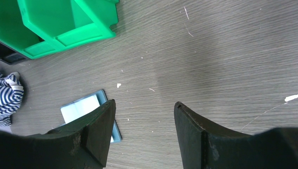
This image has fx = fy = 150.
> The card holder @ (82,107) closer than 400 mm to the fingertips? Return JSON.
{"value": true}
